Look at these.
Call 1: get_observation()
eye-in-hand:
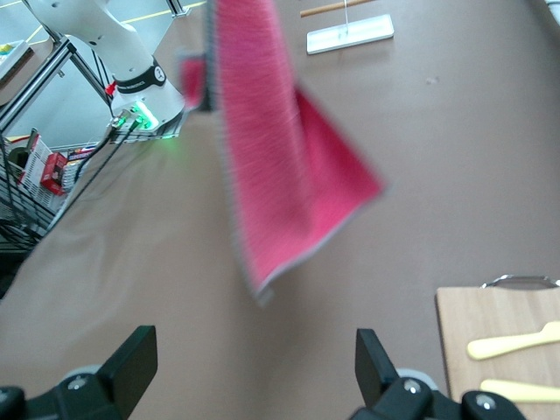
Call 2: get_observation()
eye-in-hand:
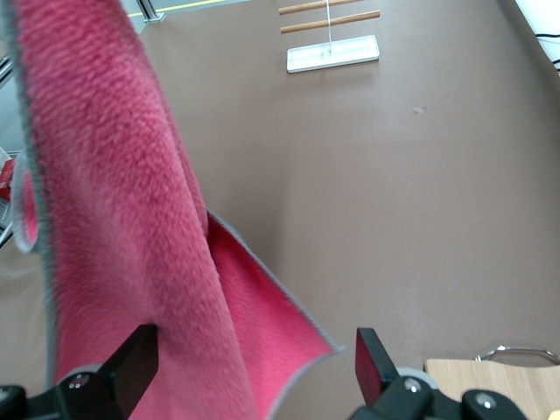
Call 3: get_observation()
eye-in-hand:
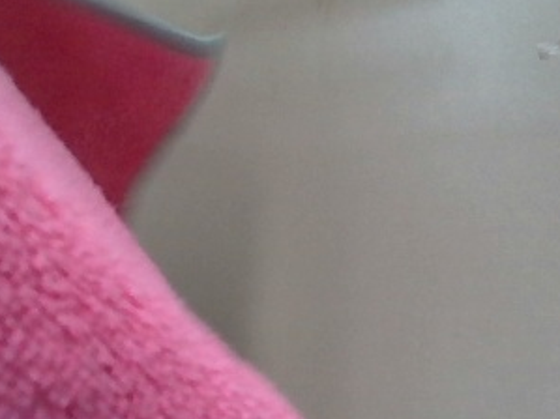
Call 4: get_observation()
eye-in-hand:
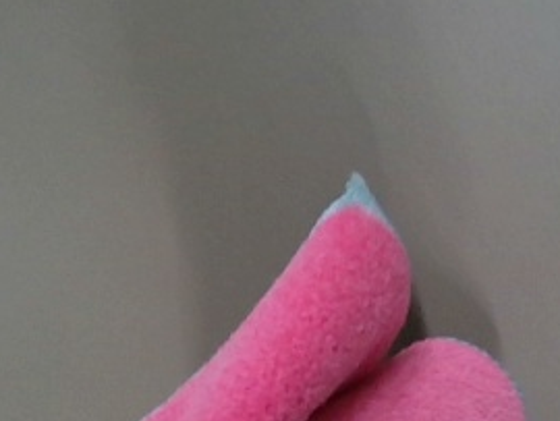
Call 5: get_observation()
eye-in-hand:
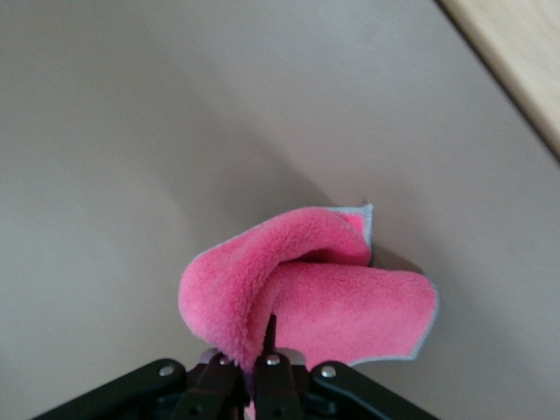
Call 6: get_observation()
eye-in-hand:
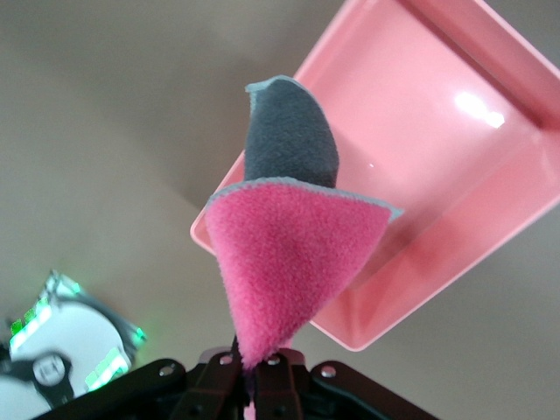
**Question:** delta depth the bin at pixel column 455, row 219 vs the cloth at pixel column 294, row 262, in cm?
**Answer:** about 24.4 cm

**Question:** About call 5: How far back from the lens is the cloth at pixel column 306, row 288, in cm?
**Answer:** about 16.2 cm

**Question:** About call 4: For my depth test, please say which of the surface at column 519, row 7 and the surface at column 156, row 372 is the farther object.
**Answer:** the surface at column 156, row 372

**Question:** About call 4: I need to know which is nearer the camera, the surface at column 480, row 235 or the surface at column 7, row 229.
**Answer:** the surface at column 480, row 235

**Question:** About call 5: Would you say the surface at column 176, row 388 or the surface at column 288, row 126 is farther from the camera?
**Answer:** the surface at column 288, row 126

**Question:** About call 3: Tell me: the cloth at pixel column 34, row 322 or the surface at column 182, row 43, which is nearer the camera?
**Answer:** the cloth at pixel column 34, row 322

